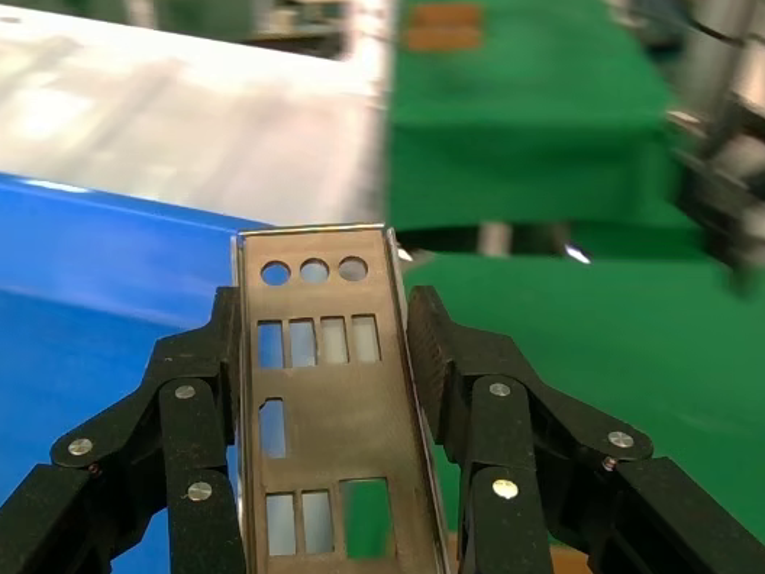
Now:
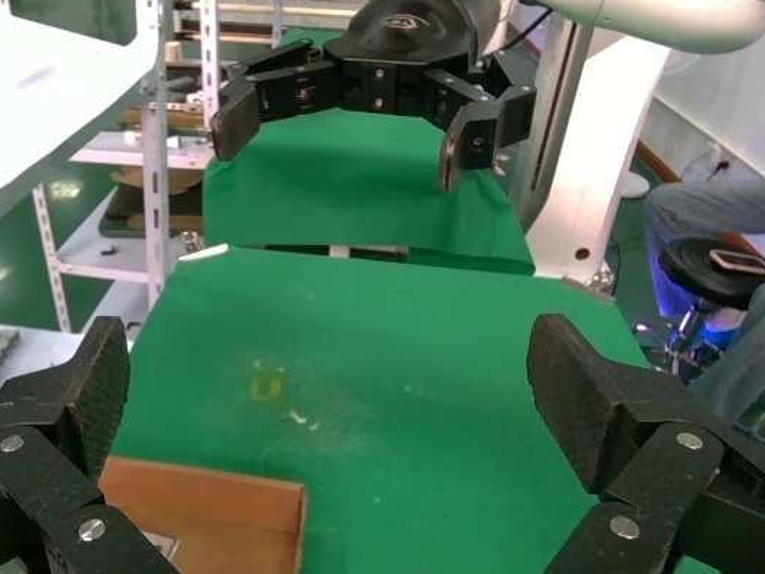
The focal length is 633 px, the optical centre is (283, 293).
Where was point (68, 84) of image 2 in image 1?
[312, 118]
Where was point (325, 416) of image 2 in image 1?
hidden
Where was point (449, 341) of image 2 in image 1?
[721, 355]
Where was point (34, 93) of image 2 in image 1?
[284, 135]
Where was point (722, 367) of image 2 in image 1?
out of view
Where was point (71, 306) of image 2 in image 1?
hidden
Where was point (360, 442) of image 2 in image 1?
hidden
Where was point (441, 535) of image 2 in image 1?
out of view
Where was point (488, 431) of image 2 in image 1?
out of view
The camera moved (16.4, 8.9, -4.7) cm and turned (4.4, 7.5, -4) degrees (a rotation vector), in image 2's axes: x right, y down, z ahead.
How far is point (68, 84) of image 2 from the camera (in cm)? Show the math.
Same point in image 1: (312, 118)
Lens distortion: small
Without the rotation = (312, 118) rotated by (-4.4, -7.5, 4) degrees = (240, 169)
Shift in x = 240 - 68 = 172 px
Pixels from centre = 240 - 283 = -43 px
Depth = (focal length · move right - pixels from centre · move ahead) / shift = (633 · 16.4 - (-43) · (-4.7)) / 172 = (10381.2 - 202.1) / 172 = 10179.1 / 172 = 59.2 cm
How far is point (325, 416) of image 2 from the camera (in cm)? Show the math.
Same point in image 1: hidden, so can't triangulate
Depth ≈ 63.4 cm
